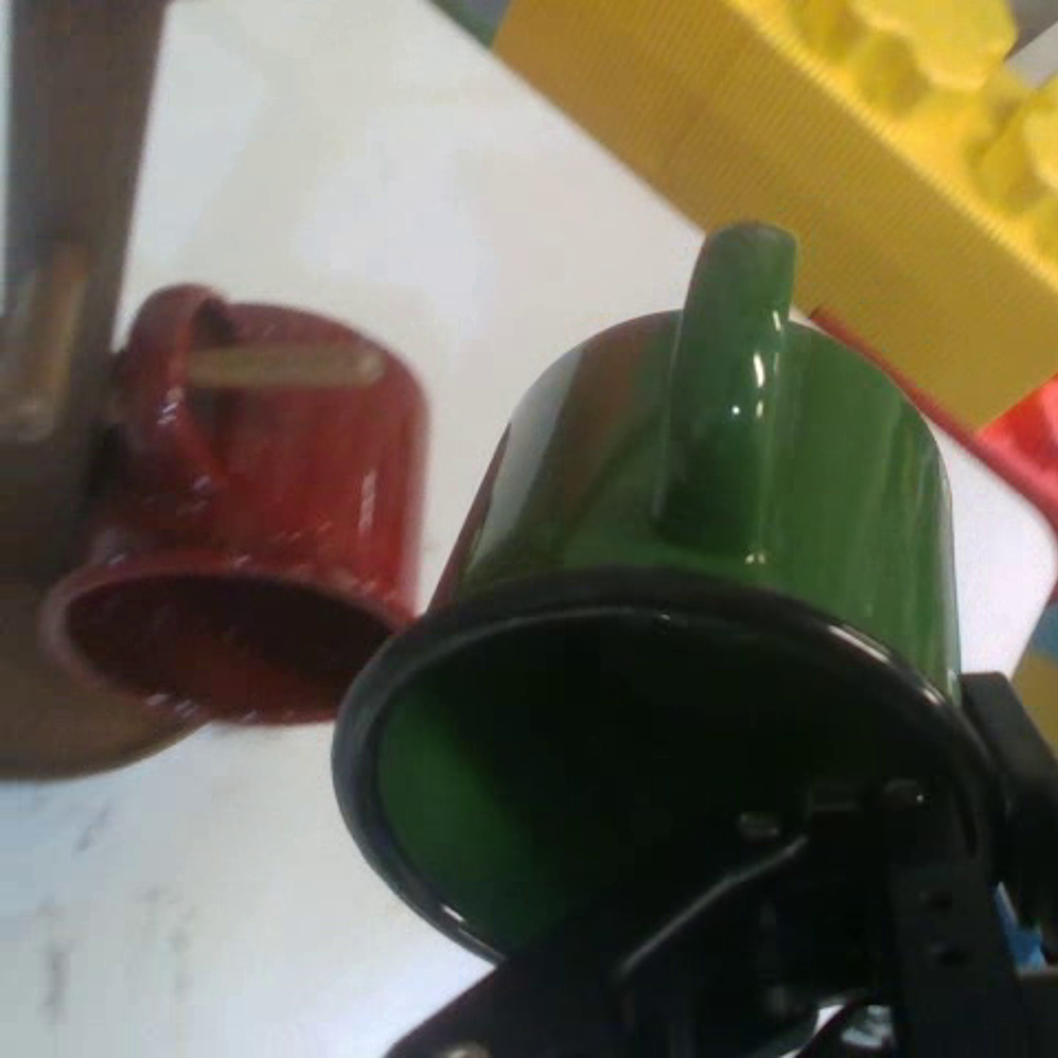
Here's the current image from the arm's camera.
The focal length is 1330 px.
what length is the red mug 12.1 cm.
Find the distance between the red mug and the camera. 32.3 cm.
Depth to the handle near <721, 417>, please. 14.3 cm.
